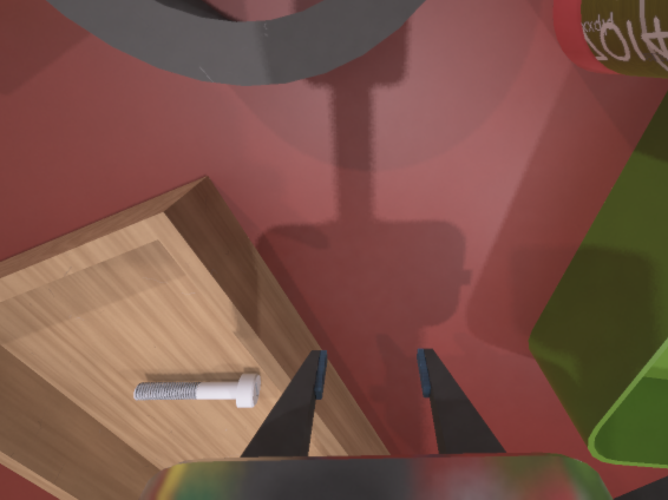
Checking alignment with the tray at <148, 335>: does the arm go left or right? left
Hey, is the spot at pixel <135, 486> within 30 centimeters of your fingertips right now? yes
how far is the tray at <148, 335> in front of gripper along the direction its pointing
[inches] around 1.4 inches
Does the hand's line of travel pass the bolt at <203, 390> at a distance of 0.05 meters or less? no
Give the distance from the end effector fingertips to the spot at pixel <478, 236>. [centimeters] around 6.8 centimeters
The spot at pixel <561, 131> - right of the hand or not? yes
